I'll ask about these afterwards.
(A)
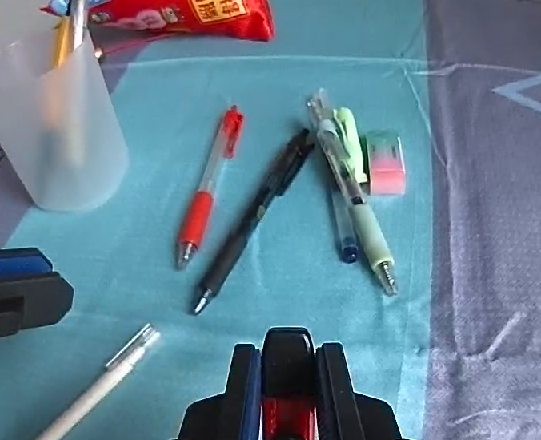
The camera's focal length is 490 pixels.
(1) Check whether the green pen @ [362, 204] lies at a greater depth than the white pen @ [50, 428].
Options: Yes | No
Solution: Yes
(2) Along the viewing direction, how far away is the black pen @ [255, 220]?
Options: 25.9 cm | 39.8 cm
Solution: 25.9 cm
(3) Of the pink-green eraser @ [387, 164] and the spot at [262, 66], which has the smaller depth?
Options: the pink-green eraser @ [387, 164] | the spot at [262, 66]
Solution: the pink-green eraser @ [387, 164]
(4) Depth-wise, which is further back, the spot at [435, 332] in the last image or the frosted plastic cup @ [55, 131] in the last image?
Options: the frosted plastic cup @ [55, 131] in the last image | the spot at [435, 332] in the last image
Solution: the frosted plastic cup @ [55, 131] in the last image
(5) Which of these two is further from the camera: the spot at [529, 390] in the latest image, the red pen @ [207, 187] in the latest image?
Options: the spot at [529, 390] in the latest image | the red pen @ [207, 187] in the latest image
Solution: the red pen @ [207, 187] in the latest image
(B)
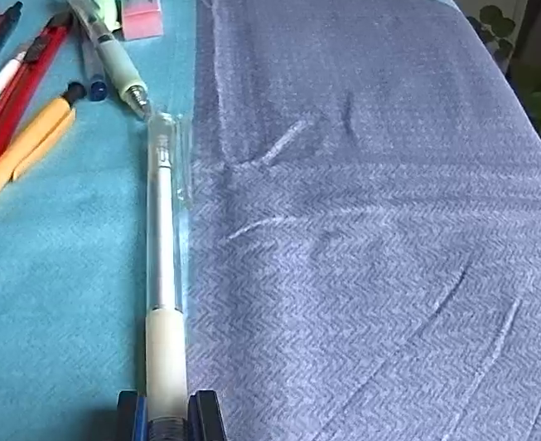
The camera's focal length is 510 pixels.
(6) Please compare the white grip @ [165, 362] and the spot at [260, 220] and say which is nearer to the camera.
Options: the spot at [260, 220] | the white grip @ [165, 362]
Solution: the white grip @ [165, 362]
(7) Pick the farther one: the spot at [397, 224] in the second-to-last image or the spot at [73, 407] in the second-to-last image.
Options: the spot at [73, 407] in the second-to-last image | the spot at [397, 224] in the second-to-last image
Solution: the spot at [397, 224] in the second-to-last image
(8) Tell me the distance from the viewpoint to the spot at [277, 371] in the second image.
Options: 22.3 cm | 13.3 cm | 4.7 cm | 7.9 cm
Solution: 13.3 cm
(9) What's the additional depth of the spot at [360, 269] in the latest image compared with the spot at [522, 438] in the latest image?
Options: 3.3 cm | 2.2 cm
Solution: 3.3 cm
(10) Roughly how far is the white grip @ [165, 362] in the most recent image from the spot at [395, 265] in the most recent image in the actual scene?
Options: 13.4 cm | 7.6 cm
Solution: 7.6 cm
